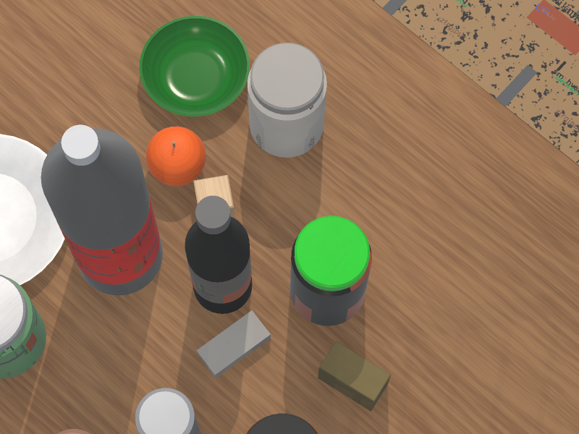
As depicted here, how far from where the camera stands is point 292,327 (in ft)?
4.70

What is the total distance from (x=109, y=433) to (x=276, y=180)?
312mm

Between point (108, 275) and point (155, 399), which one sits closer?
point (155, 399)

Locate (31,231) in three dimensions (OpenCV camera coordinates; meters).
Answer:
(-0.265, 0.015, 1.459)

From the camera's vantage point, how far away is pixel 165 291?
144.4 centimetres

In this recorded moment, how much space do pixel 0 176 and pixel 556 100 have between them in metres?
1.04

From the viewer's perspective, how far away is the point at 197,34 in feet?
5.00

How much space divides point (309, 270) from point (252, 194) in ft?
0.63

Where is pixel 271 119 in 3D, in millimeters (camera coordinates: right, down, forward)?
(-17, -96, 1395)

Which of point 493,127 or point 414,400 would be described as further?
point 493,127

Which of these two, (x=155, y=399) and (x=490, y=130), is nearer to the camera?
(x=155, y=399)

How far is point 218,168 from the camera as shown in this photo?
1.49 metres

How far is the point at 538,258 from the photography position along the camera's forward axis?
57.39 inches

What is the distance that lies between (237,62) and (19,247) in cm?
30.1

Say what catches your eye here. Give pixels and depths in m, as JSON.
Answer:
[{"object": "bottle", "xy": [218, 257], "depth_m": 1.285}, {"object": "box", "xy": [353, 375], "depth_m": 1.366}]

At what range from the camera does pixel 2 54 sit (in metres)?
1.53

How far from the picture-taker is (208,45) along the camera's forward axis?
1526mm

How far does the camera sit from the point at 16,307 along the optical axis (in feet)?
4.34
